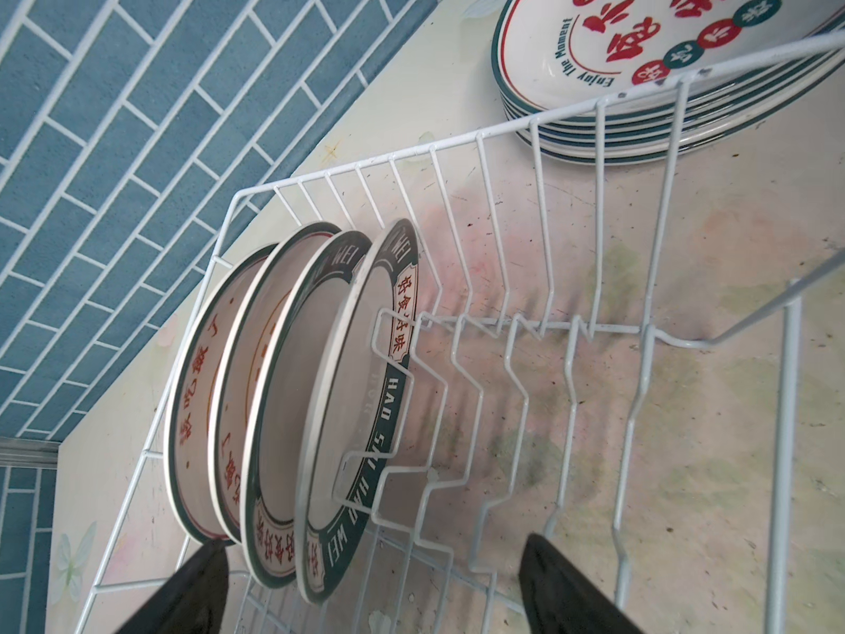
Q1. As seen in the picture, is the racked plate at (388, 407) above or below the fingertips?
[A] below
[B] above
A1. B

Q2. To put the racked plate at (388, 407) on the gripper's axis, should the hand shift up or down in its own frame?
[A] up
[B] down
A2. B

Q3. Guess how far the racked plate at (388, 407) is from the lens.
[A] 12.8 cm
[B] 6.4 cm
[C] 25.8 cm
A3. C

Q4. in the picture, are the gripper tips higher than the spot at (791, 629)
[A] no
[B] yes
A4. B

